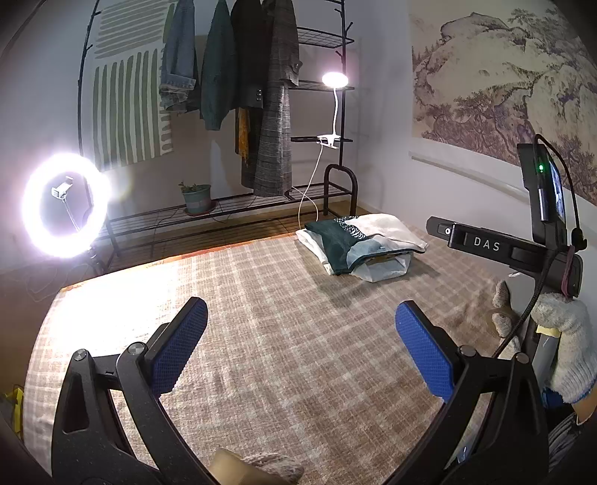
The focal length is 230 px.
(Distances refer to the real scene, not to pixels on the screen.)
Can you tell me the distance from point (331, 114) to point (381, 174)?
577mm

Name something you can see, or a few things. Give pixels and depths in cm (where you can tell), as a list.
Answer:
- bright ring light (66,209)
- checked beige cloth (284,336): 34.1 cm

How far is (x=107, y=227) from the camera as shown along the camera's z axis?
96.2cm

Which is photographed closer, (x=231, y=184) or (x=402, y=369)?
(x=402, y=369)

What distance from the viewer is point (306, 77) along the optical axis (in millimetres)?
1257

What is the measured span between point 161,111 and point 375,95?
4.376 ft

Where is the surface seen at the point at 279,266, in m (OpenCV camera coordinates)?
(-0.044, 0.065, 0.510)

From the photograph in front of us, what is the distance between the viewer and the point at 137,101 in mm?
686

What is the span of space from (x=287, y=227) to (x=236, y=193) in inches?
17.68

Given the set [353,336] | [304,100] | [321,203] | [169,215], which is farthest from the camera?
[321,203]

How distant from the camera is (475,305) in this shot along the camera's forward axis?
37.0cm

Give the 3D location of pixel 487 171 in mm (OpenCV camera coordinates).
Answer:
(864, -300, 754)

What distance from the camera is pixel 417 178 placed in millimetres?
1203

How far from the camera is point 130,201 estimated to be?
1.187 m

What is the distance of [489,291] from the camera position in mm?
401

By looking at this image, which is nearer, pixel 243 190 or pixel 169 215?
pixel 169 215

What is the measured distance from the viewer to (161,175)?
4.015ft

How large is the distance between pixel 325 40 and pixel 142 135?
106.8 centimetres
